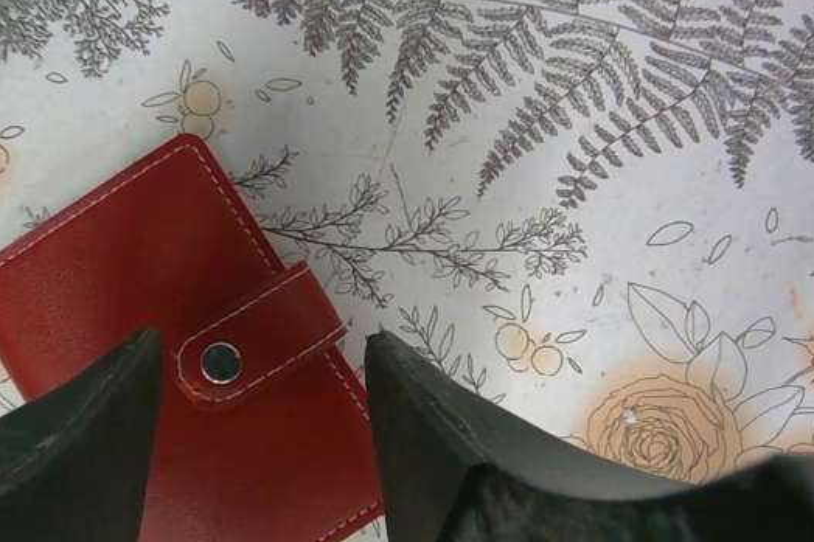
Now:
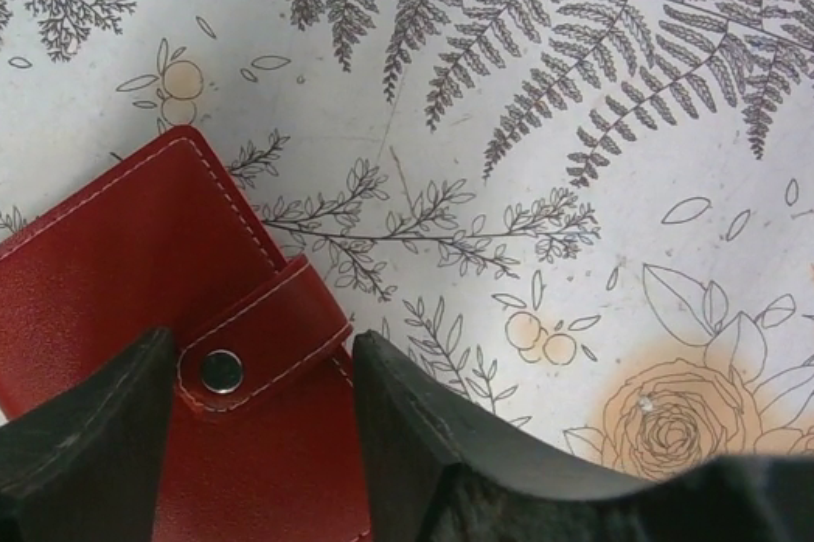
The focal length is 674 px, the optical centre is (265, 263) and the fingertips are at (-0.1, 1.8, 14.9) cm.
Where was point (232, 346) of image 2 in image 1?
[232, 340]
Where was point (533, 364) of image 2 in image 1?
[521, 373]
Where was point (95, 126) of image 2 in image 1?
[121, 137]
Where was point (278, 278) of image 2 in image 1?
[277, 279]
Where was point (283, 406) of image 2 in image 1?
[279, 397]
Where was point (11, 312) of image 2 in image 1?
[30, 303]
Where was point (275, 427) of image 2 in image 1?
[272, 417]
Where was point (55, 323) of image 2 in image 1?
[68, 314]
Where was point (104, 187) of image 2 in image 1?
[114, 188]
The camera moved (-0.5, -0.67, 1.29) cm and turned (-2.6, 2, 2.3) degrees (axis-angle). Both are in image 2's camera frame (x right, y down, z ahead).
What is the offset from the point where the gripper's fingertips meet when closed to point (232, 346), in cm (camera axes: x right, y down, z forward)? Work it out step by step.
Same point in image 1: (232, 340)
Lens distortion: small
Without the rotation = (232, 340) rotated by (2.6, -2, -2.3) degrees = (211, 311)
Parallax in y = 311 - 346 = -35 px
Pixels from centre = 311 - 263 = 48 px
Depth = (focal length * move down - pixels from centre * move ahead) / parallax = (674 * (-0.67) - 48 * 1.29) / (-35) = (-451.58 - 61.92) / (-35) = -513.5 / (-35) = 14.7 cm
Right of the camera = (x - centre x) * depth / focal length = (232 - 265) * 14.7 / 674 = -0.7 cm
Down from the camera = (y - centre y) * depth / focal length = (346 - 263) * 14.7 / 674 = 1.8 cm
Offset = (right, down, depth) - fingertips = (-0.7, 1.8, 14.7) - (-0.1, 1.8, 14.9) = (-0.6, 0.0, -0.2) cm
Between the fingers? yes
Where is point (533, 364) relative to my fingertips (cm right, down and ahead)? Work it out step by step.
Same point in image 1: (521, 373)
Lens distortion: small
Without the rotation = (521, 373) rotated by (2.6, -2, -2.3) degrees = (496, 331)
Parallax in x = 496 - 533 = -37 px
Pixels from centre = 496 - 265 = 231 px
Depth = (focal length * move right - pixels from centre * move ahead) / parallax = (674 * (-0.5) - 231 * 1.29) / (-37) = (-337 - 297.99) / (-37) = -634.99 / (-37) = 17.2 cm
Right of the camera = (x - centre x) * depth / focal length = (533 - 265) * 17.2 / 674 = 6.8 cm
Down from the camera = (y - centre y) * depth / focal length = (364 - 263) * 17.2 / 674 = 2.6 cm
Offset = (right, down, depth) - fingertips = (6.8, 2.6, 17.2) - (-0.1, 1.8, 14.9) = (6.9, 0.8, 2.3) cm
Between the fingers? no
